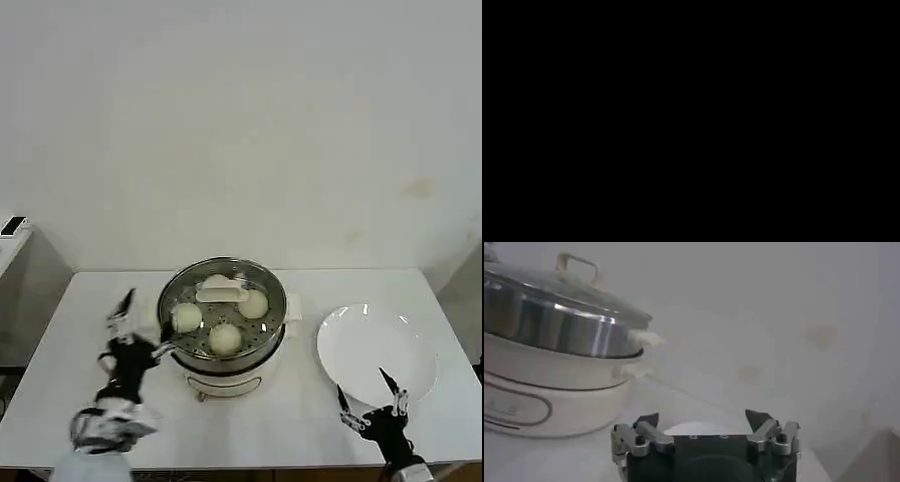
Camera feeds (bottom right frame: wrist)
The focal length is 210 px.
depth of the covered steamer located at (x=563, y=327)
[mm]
278 millimetres, roughly.
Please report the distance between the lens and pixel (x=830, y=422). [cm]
64.0 centimetres or so.
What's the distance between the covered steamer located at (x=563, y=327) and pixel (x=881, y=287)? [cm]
Best guess: 73.3 centimetres.
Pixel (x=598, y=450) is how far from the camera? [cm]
34.9 centimetres, roughly.
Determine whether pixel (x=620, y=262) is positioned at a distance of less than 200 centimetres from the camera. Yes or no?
yes
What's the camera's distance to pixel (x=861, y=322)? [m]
Around 0.572 metres.
